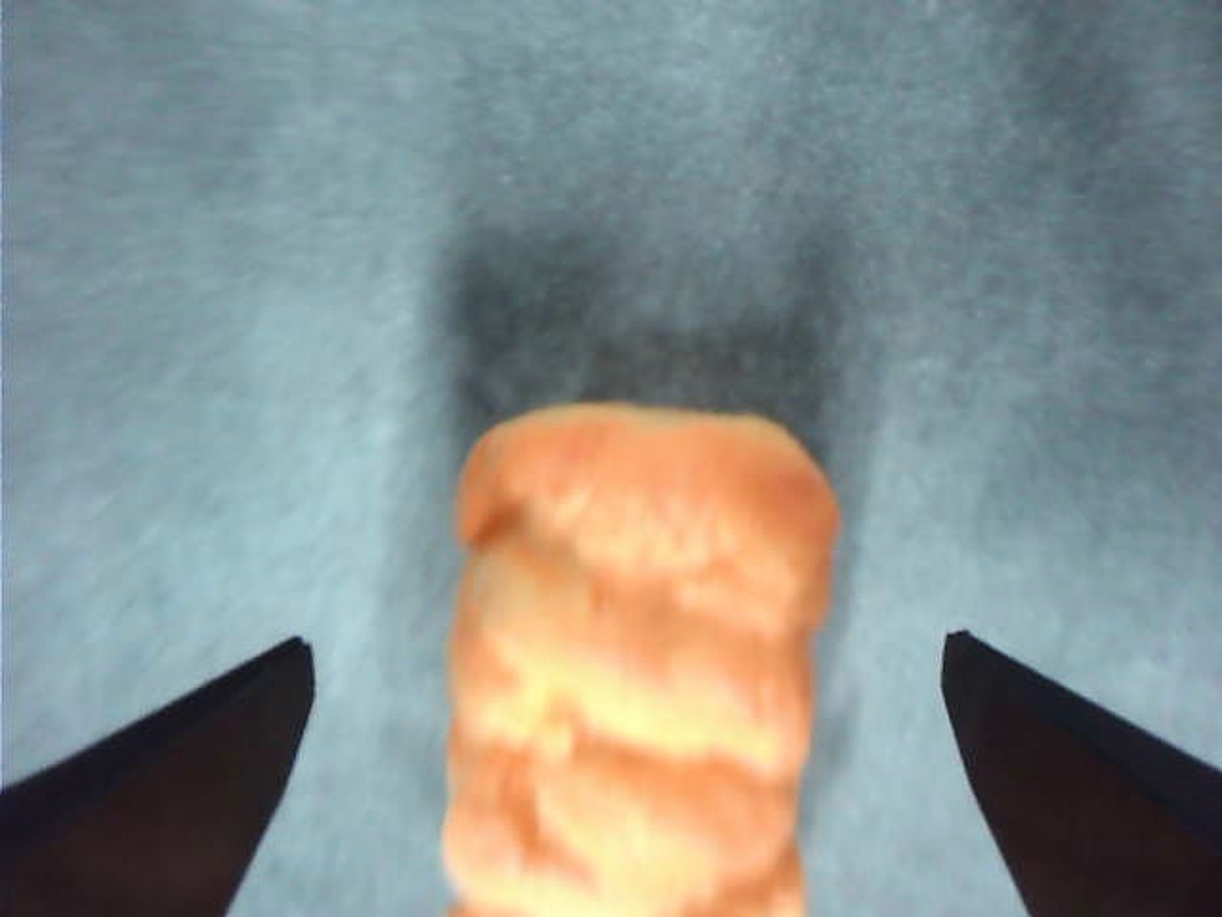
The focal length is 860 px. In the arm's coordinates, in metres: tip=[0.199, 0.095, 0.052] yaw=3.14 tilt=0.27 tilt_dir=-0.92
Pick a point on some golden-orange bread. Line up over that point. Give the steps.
Golden-orange bread: pixel (646, 587)
Spot straight below the gripper: (633, 662)
Error right in the picture ≈ 0.002 m
Error up in the picture ≈ 0.012 m
Picture right, in the arm's axes = (cos(yaw), sin(yaw)) = (cos(3.14), sin(3.14)) = (-1.000, 0.002)
Picture up, in the arm's axes = (-sin(yaw), cos(yaw)) = (-0.002, -1.000)
Move = error right × picture right + error up × picture up = 0.002 × (-1.000, 0.002) + 0.012 × (-0.002, -1.000) = (-0.002, -0.012) m
Goal = tip + move = (0.199, 0.095) + (-0.002, -0.012) = (0.197, 0.083) m
Distance to move = √((-0.002)² + (-0.012)²) = 0.012 m
Lined up before moving (within 0.02 m)? 0.012 < 0.02, so yes
